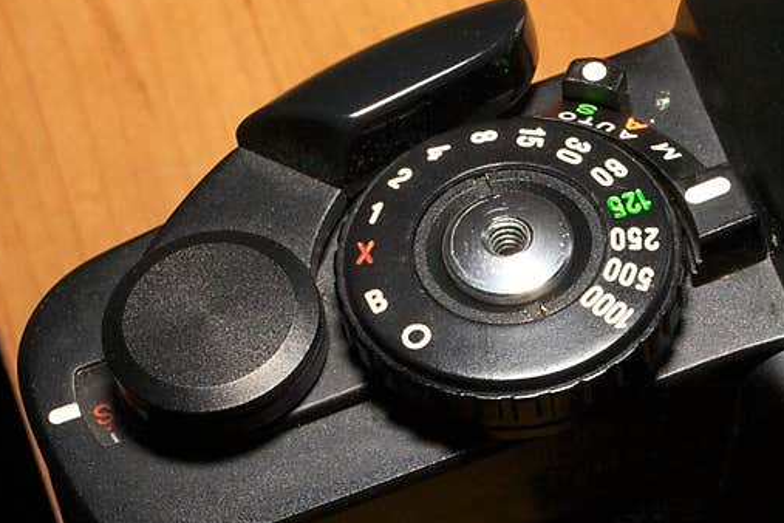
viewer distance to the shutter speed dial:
7.5 inches
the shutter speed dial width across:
0.9 inches
